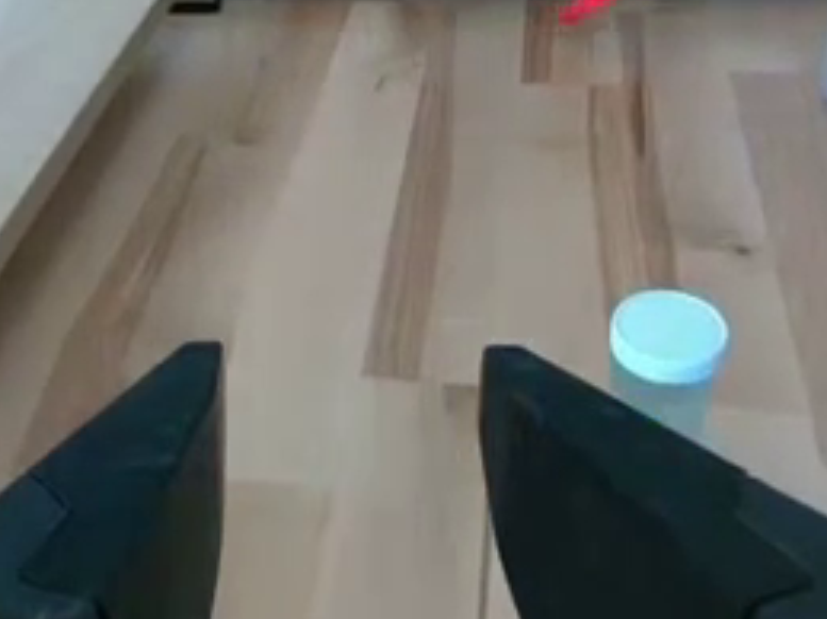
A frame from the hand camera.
Does the white cap at (668, 330) span less than 4 centimetres in width? Write 1 for yes and 0 for no. -> 1
State which way the white cap at (668, 330) must move sideways for it to be horizontally centred in the photo. -> Left
